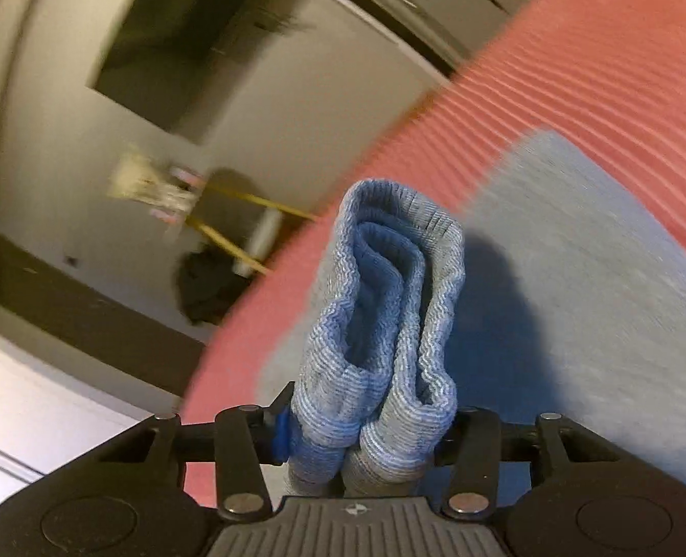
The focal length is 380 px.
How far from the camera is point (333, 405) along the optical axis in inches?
3.73

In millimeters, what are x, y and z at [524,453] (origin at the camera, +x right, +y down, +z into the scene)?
(44, 42, 79)

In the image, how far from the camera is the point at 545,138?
0.217 meters

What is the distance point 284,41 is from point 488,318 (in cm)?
191.7

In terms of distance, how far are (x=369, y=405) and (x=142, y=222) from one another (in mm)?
2592

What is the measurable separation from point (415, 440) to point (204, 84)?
2.141m

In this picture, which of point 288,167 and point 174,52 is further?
point 288,167

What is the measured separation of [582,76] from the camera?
0.266 m

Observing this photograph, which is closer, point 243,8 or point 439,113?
point 439,113

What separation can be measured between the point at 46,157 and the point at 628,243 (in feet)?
9.410

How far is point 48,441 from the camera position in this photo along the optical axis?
1.517 m

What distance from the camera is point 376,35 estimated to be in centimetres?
160.8

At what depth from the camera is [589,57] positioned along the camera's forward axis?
10.48 inches

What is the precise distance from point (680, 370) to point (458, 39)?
1475 millimetres

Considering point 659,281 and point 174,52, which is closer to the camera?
point 659,281

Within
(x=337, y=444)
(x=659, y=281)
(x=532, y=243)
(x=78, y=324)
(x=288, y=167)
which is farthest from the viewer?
(x=78, y=324)

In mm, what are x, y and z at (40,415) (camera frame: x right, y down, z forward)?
(-1787, 747, 1590)

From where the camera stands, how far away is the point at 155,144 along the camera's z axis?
1.956 m

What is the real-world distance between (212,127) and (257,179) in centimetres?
41.3

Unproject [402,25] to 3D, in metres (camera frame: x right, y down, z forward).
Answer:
(0.238, -1.096, 1.362)

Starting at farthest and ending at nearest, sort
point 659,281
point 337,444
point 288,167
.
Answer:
1. point 288,167
2. point 659,281
3. point 337,444

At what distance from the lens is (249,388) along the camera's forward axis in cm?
55.1

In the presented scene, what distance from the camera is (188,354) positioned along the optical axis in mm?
3062
